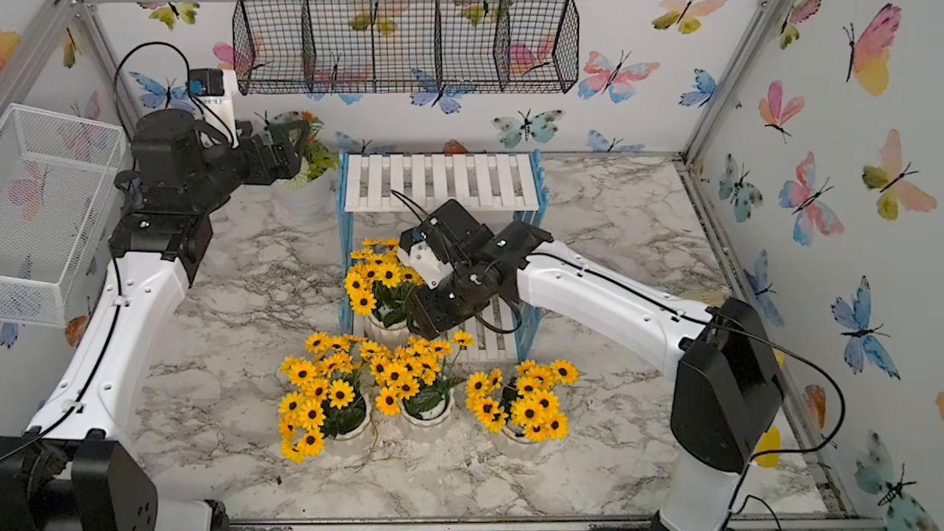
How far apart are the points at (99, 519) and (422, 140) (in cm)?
95.9
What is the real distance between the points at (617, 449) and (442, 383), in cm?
28.8
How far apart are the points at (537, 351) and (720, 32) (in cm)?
66.8
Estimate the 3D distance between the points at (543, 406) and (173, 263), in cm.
47.8
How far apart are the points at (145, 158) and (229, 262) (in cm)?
53.4
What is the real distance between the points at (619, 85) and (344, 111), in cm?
55.9
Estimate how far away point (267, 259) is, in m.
1.072
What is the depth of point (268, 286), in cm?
103.0
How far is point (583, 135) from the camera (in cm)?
124.0
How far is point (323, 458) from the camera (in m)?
0.845
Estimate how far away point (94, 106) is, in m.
1.068
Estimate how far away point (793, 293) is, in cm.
100.7
